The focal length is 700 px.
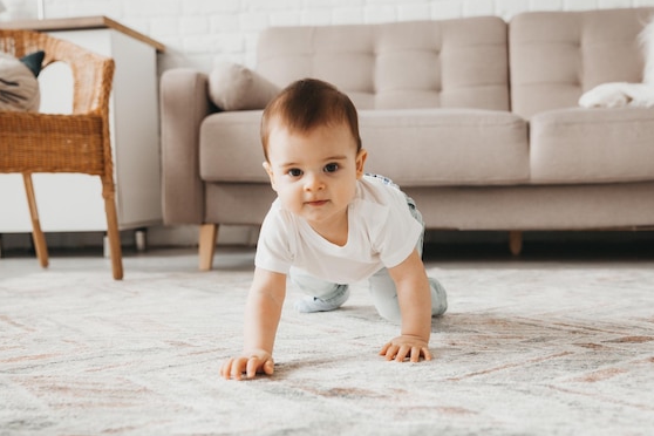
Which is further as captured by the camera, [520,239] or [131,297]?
[520,239]

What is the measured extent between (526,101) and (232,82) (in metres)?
1.13

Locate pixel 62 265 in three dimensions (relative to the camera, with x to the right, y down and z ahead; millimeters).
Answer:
(-928, 167, 2452)

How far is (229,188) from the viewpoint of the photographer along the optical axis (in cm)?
217

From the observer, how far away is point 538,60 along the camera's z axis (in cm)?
260

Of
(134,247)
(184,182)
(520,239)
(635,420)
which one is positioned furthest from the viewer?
(134,247)

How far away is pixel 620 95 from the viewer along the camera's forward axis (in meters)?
2.05

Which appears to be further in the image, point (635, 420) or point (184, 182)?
point (184, 182)

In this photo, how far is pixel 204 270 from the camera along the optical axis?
2.21 metres

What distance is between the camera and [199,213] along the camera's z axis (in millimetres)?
2181

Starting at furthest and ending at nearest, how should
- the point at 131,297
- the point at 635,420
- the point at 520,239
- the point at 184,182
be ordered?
the point at 520,239 → the point at 184,182 → the point at 131,297 → the point at 635,420

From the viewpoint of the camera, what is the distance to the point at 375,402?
784mm

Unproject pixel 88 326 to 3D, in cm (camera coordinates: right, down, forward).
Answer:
(-45, 20, 131)

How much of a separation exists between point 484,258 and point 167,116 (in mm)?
1181

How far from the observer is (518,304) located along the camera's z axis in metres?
1.48

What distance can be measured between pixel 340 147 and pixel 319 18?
222 centimetres

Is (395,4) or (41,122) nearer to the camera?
(41,122)

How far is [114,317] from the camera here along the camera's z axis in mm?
1411

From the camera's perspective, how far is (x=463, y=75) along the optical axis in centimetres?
263

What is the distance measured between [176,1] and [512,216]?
1856 mm

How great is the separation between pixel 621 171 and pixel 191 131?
1.27 metres

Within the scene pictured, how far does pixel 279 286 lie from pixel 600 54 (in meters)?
1.99

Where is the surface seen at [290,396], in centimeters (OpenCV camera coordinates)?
(-4, 21, 82)
